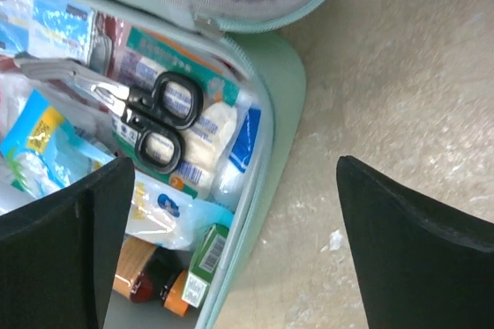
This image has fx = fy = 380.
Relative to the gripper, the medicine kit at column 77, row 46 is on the left.
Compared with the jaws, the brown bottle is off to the left.
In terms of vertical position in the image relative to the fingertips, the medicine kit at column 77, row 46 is further up.
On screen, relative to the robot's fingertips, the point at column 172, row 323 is lower.
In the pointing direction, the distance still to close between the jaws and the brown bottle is 0.005m.
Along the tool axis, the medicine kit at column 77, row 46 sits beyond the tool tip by 0.107m.
